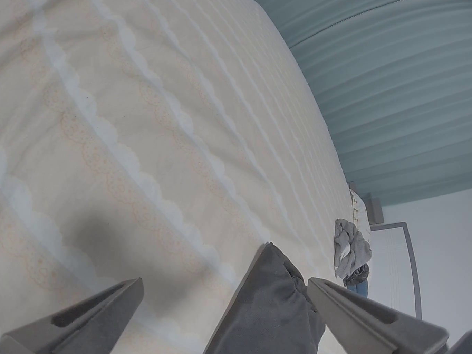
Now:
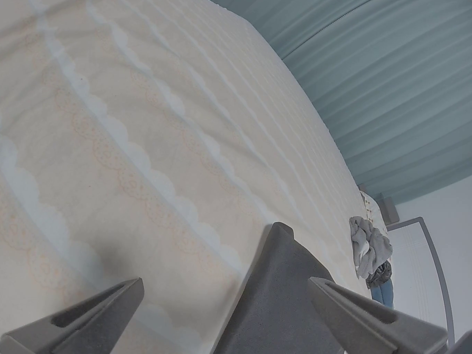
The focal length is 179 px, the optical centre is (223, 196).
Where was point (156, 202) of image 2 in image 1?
[167, 231]
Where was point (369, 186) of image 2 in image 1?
[359, 185]
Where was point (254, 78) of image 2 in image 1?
[261, 78]
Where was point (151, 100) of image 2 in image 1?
[161, 119]
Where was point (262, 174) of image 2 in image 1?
[260, 189]
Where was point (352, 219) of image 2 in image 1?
[337, 221]
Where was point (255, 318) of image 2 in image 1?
[244, 323]
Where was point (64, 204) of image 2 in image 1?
[87, 245]
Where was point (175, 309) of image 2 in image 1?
[183, 321]
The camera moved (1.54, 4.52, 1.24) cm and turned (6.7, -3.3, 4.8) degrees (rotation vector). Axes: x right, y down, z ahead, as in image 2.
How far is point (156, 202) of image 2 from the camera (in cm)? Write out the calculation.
Same point in image 1: (167, 231)
Lens distortion: small
Corrected for the turn = (167, 231) rotated by (-6.7, 3.3, -4.8) degrees = (181, 257)
Shift in y = 257 - 202 = 55 px
Pixels from centre = 257 - 196 = 61 px
Depth = (focal length * move down - pixels from centre * move ahead) / shift = (179 * 4.52 - 61 * 1.24) / 55 = (809.08 - 75.64) / 55 = 733.44 / 55 = 13.3 cm
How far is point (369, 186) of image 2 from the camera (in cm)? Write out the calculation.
Same point in image 1: (359, 185)
Lens distortion: too large to triangulate
Depth by eye: about 144.6 cm
